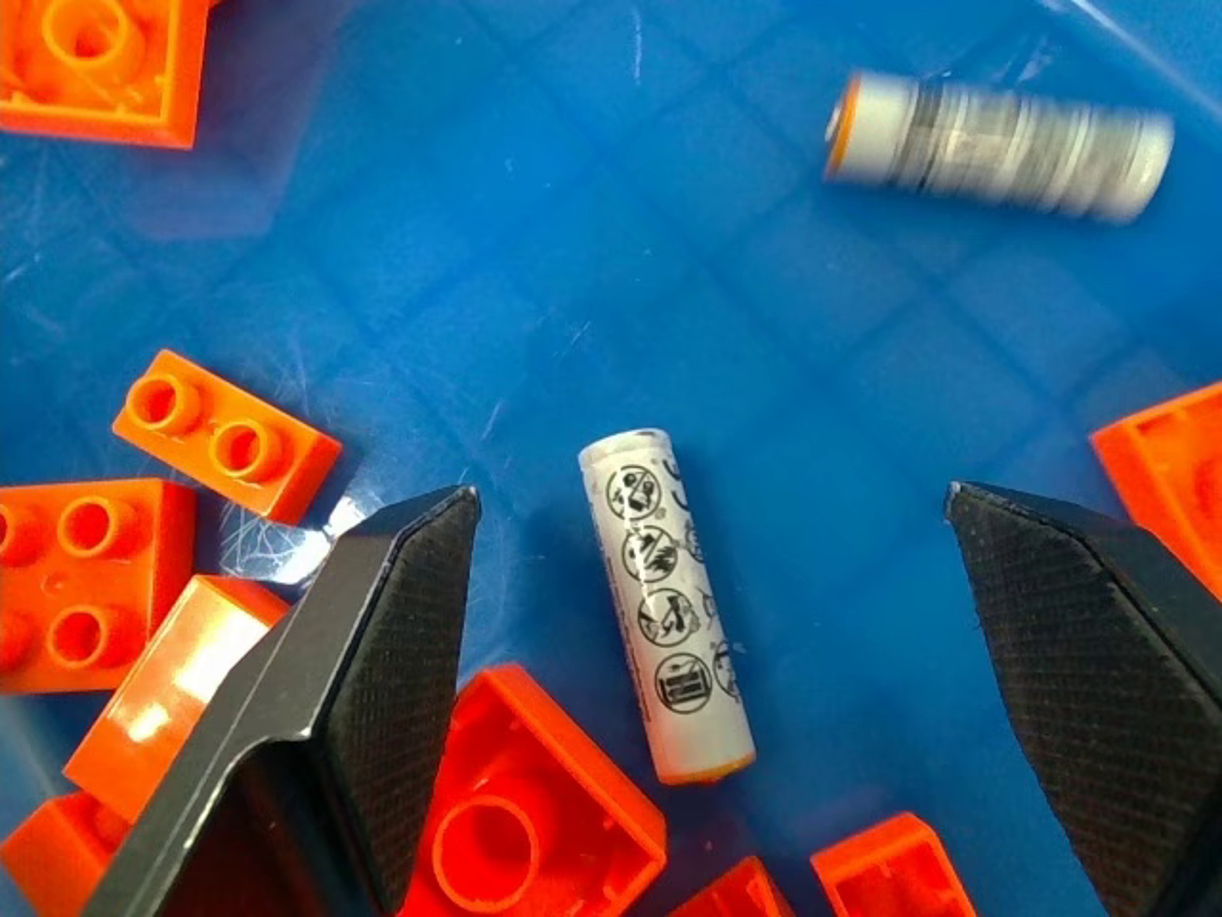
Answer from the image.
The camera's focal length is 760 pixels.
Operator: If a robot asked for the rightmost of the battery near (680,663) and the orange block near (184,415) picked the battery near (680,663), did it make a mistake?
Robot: no
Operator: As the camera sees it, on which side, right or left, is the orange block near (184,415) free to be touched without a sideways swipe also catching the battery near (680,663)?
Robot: left
